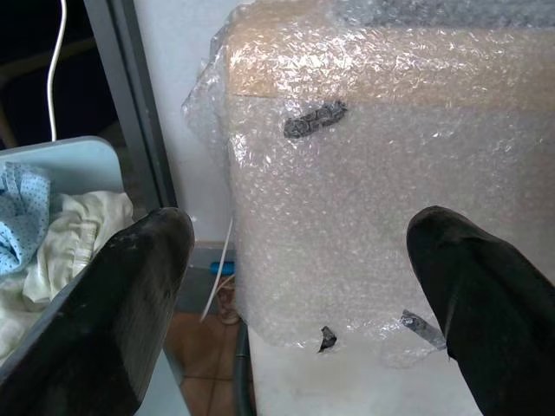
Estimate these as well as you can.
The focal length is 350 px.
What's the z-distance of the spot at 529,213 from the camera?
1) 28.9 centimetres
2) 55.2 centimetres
1
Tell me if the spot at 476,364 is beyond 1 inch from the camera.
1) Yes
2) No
1
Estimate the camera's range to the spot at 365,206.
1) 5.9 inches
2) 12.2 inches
2
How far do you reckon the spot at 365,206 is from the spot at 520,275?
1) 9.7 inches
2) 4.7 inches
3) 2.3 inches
1
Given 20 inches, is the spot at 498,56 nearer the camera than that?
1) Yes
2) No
1
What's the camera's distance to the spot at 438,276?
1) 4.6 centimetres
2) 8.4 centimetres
2
